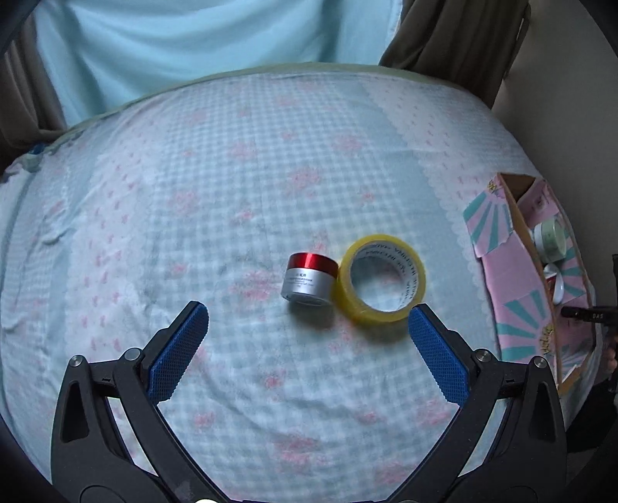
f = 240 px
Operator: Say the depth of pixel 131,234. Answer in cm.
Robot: 27.4
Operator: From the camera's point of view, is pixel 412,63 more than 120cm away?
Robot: No
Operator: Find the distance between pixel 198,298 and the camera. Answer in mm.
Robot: 249
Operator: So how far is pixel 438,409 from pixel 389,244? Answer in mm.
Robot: 217
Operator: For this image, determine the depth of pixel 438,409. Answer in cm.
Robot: 19.9
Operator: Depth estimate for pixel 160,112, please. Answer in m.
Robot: 0.405
